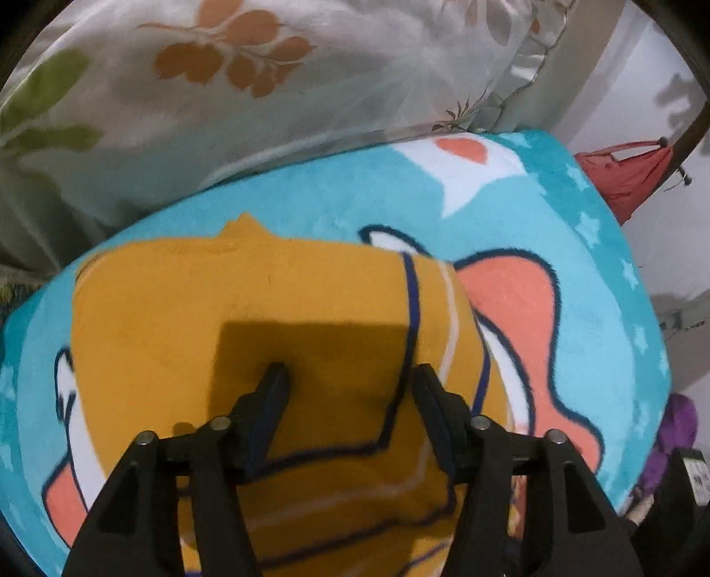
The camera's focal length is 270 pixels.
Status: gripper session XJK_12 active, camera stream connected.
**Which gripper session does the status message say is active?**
The active gripper session is XJK_12.

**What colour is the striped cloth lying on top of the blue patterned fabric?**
Yellow

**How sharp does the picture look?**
It looks rather soft and slightly blurry.

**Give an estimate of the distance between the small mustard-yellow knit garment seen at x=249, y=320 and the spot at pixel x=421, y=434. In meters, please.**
0.086

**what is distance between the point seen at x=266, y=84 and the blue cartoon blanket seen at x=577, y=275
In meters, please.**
0.298

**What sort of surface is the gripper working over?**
A soft, patterned fabric surface

